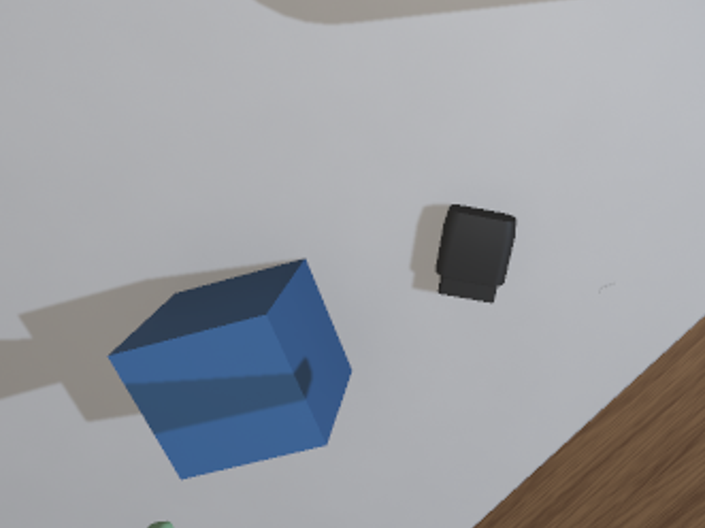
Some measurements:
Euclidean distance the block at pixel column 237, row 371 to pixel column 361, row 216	6 cm
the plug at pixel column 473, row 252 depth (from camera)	20 cm
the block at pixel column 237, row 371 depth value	19 cm
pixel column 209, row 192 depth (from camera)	22 cm
